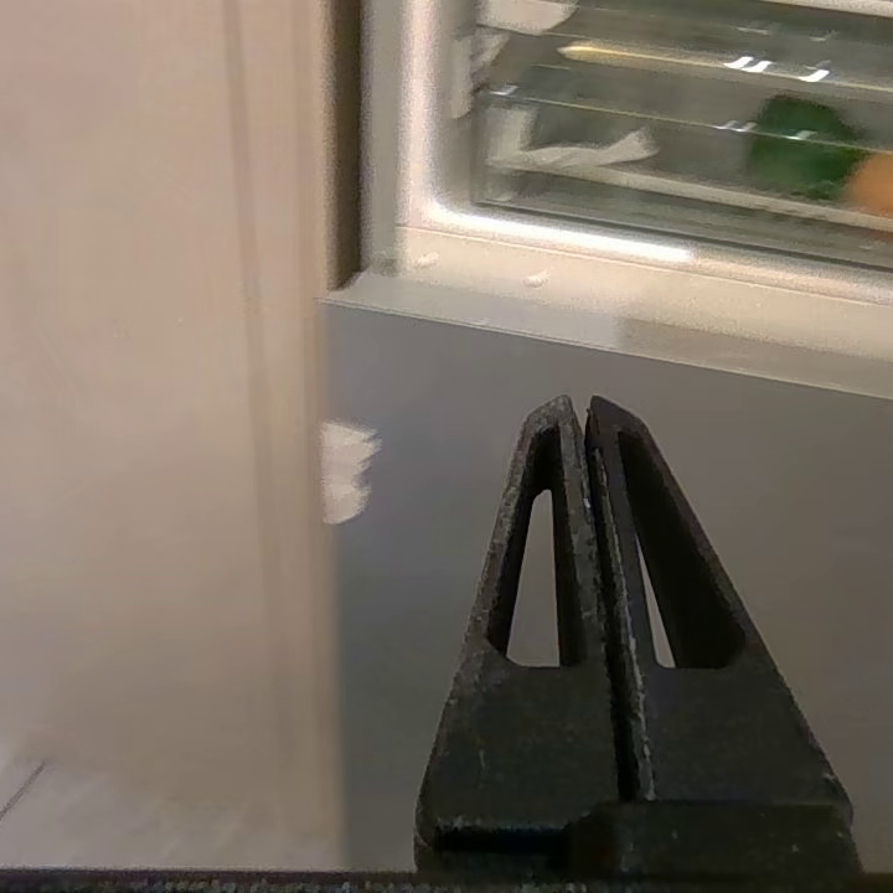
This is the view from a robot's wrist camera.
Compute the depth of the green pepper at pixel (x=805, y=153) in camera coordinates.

54.2 cm

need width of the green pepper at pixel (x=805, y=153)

7.5 cm

